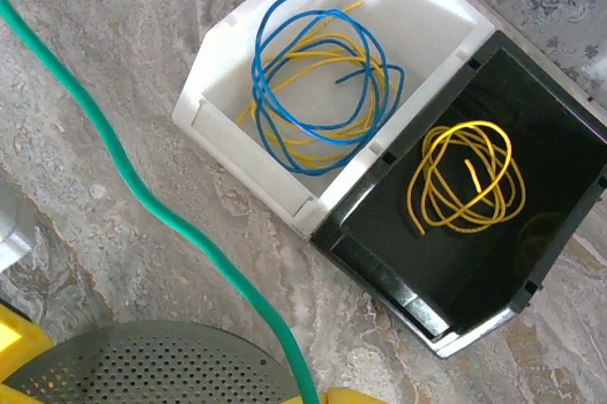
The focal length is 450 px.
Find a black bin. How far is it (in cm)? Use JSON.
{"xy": [452, 284], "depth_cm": 33.3}
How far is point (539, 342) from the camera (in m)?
0.342
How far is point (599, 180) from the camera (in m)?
0.288
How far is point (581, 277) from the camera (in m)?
0.359
